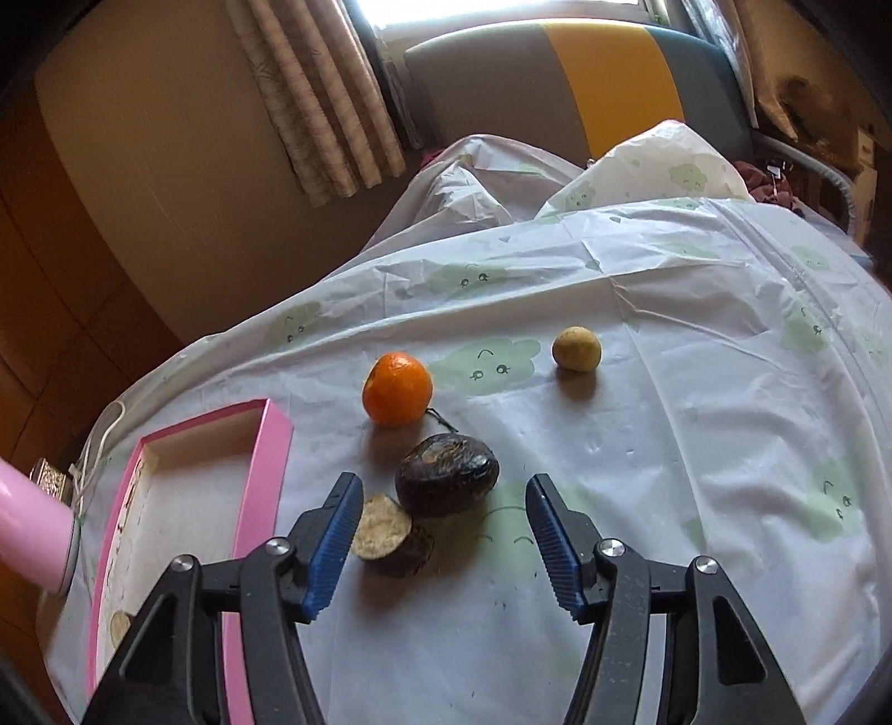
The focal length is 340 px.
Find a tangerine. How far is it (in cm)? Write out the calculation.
Pixel: (397, 391)
Endpoints: (381, 425), (414, 358)
Apparent size = sqrt((414 - 381)^2 + (425 - 358)^2) = 75 px
Actual size ≈ 4.0 cm
Distance from the camera = focal length * actual size / apparent size = 340 * 4.0 / 75 = 18.1 cm
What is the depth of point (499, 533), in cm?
13.9
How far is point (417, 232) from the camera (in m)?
0.440
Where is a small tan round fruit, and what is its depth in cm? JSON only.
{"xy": [574, 351], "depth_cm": 16.8}
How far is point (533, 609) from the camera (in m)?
0.112
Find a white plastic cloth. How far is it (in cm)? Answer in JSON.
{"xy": [729, 426], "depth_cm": 12.7}
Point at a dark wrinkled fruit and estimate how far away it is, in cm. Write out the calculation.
Pixel: (447, 472)
Endpoints: (408, 511), (480, 442)
Apparent size = sqrt((480 - 408)^2 + (511 - 442)^2) = 100 px
Actual size ≈ 4.2 cm
Distance from the camera = focal length * actual size / apparent size = 340 * 4.2 / 100 = 14.3 cm
